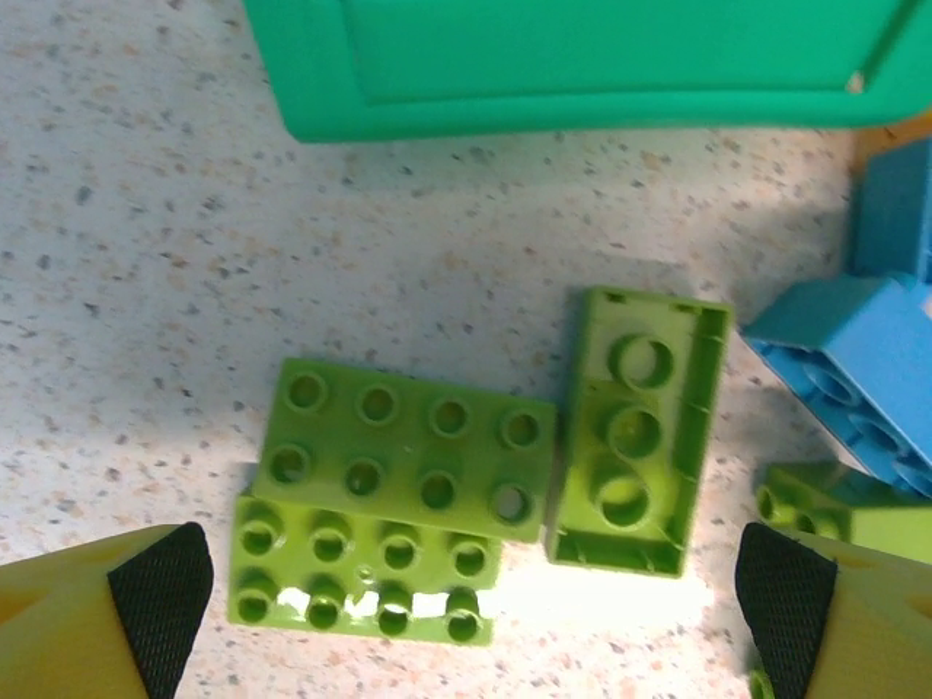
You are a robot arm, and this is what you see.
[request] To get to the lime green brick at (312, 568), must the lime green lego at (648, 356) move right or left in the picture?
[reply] left
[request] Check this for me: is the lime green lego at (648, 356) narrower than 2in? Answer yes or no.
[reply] Yes.
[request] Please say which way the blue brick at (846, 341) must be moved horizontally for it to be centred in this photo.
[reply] left
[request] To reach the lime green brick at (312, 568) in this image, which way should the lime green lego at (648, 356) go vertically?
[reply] down
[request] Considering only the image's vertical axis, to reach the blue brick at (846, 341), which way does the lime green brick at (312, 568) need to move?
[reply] up
